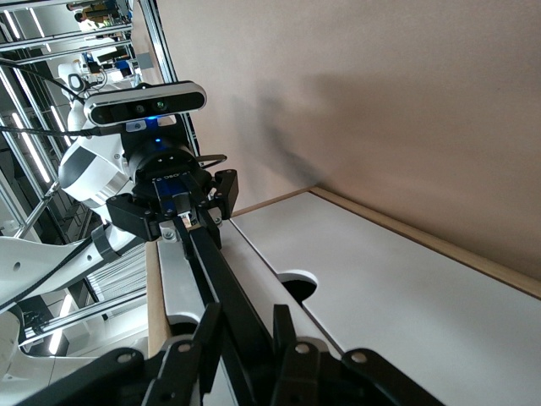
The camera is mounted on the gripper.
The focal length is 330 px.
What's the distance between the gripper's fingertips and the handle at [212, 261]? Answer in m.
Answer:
0.051
